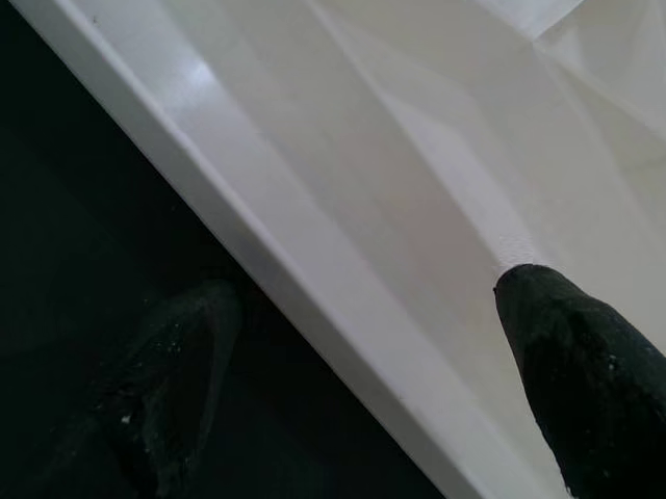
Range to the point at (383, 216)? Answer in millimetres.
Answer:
~171mm.
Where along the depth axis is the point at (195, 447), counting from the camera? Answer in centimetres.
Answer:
~7.6cm.
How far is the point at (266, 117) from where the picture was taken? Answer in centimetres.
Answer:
~15.3cm.
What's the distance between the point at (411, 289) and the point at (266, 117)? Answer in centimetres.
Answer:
~8.5cm.
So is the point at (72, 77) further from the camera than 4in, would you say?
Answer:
Yes.
